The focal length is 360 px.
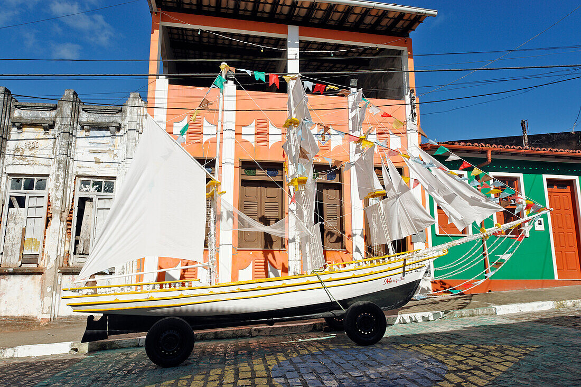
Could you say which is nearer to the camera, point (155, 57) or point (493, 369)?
point (493, 369)

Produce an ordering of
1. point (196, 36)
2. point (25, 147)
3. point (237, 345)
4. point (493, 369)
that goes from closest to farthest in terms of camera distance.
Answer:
point (493, 369) → point (237, 345) → point (25, 147) → point (196, 36)

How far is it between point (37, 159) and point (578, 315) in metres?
13.7

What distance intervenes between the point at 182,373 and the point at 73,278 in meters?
5.70

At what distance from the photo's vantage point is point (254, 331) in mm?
8047

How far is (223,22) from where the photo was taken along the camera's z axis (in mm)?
11031

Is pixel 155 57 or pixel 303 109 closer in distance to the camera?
pixel 303 109

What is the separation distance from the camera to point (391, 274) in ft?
22.7

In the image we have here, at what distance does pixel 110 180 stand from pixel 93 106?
2.24 m

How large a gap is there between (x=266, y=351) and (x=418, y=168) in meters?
5.09

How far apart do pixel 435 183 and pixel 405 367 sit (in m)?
4.50

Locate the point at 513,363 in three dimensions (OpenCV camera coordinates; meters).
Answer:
(3.00, 2.28, 4.88)

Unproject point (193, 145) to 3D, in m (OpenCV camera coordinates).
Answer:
(-2.72, -1.33, 10.12)

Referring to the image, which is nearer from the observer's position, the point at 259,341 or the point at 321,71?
the point at 259,341

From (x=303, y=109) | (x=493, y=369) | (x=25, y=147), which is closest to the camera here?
(x=493, y=369)

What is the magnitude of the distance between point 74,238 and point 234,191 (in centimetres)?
437

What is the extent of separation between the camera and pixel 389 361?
5.21m

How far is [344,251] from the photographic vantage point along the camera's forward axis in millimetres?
10172

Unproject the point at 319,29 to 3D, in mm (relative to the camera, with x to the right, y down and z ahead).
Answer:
(940, -5261, 11648)

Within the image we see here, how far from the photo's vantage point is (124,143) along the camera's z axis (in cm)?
1022

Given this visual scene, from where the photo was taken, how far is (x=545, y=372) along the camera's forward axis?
4.47 metres

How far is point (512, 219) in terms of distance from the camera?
37.1 ft

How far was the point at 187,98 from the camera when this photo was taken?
34.4 ft
